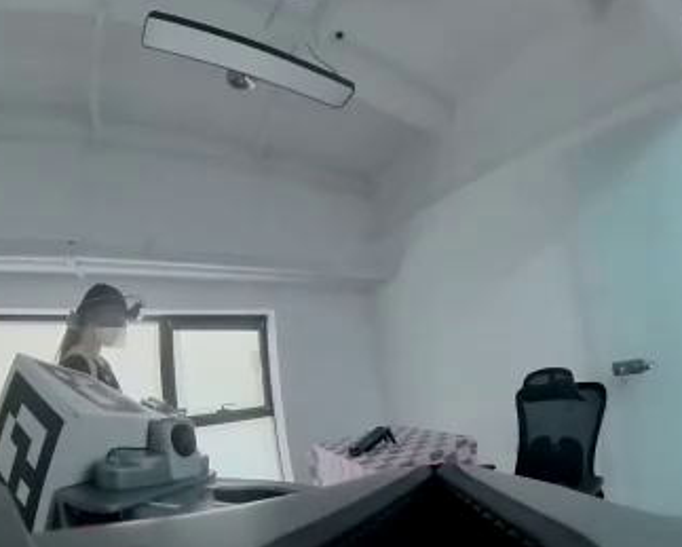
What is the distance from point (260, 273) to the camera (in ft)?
8.92

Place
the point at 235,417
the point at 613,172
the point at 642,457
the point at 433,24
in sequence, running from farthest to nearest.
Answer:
the point at 235,417
the point at 433,24
the point at 613,172
the point at 642,457

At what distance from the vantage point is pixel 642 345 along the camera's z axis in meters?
1.11

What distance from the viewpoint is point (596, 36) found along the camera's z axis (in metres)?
1.53

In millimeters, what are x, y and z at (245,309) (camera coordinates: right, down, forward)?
(-872, 315, 2973)

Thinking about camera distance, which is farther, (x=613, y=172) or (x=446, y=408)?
(x=446, y=408)

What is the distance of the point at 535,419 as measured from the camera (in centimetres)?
134.8

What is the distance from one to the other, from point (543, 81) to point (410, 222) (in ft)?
5.55

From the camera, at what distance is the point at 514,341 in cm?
184.6

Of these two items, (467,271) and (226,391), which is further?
(226,391)

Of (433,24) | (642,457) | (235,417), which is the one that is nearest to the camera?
(642,457)

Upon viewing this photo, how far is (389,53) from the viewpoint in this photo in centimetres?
230.5

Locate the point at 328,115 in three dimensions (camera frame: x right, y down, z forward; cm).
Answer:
(-16.3, -141.8, 281.2)

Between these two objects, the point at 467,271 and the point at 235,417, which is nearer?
the point at 467,271

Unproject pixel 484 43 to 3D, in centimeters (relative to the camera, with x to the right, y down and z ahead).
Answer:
(101.9, -191.6, 211.9)

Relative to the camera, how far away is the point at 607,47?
1459 millimetres

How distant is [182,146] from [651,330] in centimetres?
375.4

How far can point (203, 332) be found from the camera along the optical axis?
2.93 meters

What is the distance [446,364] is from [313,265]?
145.1cm

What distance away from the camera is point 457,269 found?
240.6 cm

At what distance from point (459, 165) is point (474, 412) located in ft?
6.76

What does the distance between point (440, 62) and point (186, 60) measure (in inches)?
76.98

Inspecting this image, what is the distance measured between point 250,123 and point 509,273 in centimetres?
255.3
